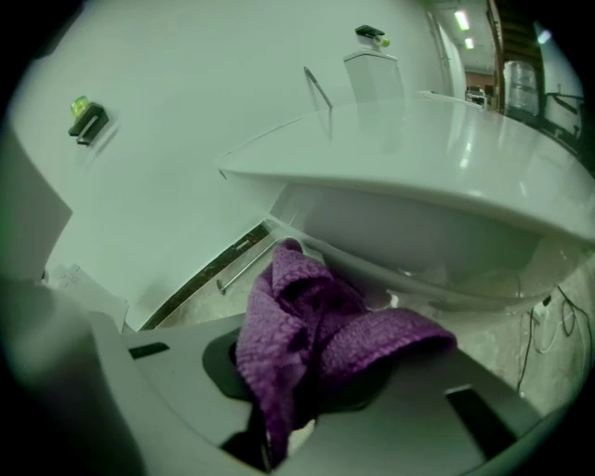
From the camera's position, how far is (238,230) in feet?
2.537

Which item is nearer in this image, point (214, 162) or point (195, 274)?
point (214, 162)

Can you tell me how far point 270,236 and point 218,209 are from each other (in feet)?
1.109

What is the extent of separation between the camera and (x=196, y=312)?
0.654m

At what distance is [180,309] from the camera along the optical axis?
71.9 cm

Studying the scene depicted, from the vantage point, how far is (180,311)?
0.703 meters

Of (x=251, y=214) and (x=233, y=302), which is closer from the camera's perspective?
(x=233, y=302)

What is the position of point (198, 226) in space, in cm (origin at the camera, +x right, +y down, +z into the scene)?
(-53.6, -6.6, 64.8)

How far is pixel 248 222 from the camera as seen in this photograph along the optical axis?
0.784 meters

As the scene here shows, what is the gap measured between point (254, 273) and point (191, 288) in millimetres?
496

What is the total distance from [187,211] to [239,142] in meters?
0.425

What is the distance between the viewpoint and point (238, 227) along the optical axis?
765 millimetres

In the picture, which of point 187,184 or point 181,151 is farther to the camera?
point 187,184

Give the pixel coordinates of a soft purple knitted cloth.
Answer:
(308, 324)

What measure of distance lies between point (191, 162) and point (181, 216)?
0.876 feet

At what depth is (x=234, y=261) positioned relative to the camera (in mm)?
832

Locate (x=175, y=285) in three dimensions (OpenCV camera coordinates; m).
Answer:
(-0.790, 0.299, 0.692)

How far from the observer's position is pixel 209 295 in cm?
71.4
